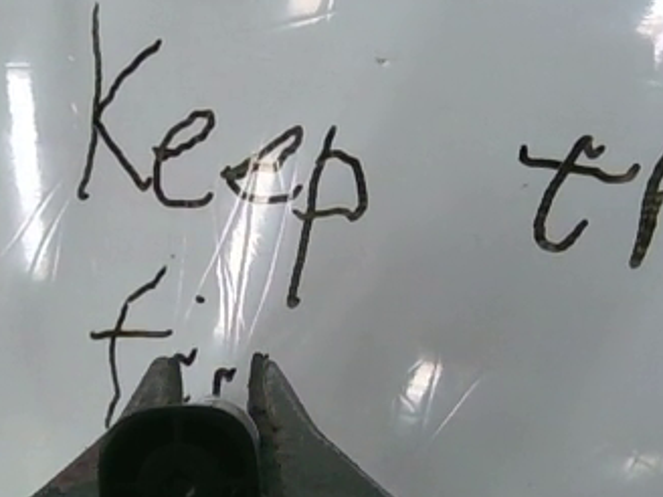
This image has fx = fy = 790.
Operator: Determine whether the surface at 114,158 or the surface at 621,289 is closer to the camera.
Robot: The surface at 621,289 is nearer.
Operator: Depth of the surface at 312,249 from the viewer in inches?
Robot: Depth: 7.9 in.
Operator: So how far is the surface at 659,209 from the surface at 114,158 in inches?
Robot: ~5.3 in
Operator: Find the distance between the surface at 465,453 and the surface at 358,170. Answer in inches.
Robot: I get 2.9 in.
